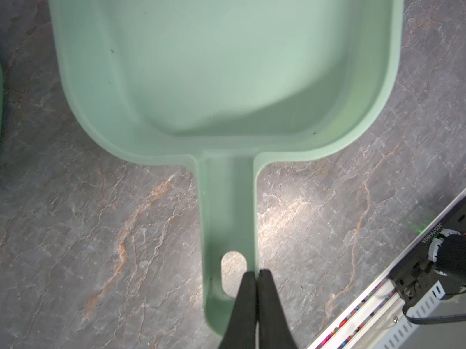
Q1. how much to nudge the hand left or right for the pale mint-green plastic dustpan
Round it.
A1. left 2 cm

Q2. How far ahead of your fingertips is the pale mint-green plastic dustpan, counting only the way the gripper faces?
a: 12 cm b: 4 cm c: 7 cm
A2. c

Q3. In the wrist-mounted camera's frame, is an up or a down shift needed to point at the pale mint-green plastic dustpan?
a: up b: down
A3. a

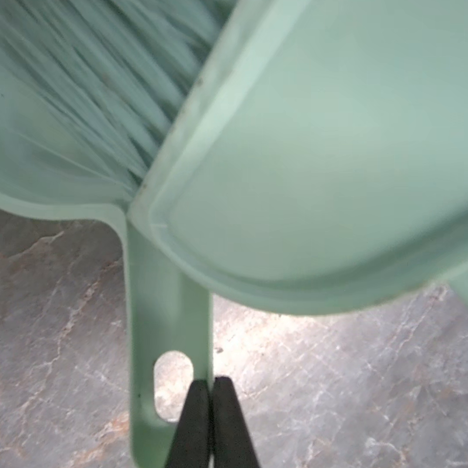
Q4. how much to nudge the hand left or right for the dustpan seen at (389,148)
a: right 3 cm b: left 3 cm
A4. a

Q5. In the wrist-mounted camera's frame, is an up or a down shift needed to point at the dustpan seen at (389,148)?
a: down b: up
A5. b

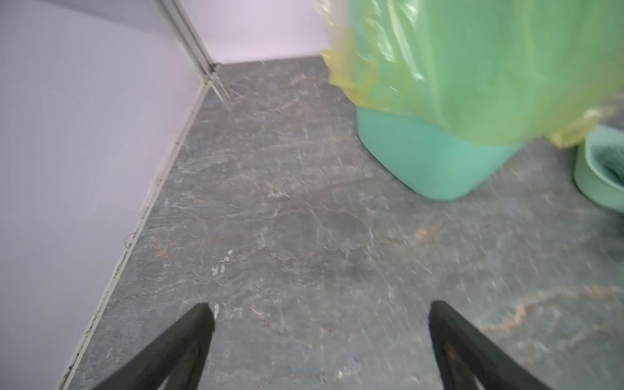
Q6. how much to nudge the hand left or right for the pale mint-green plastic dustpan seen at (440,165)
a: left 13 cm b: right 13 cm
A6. b

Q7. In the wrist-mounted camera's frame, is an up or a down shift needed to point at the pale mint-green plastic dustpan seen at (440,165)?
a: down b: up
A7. b

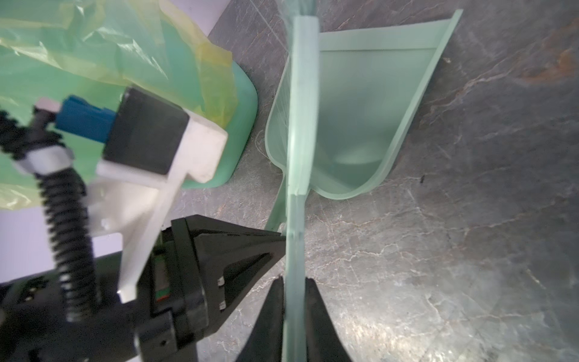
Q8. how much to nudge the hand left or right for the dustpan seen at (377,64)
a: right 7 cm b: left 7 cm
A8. a

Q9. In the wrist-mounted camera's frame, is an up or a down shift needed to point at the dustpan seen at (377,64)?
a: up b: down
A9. a

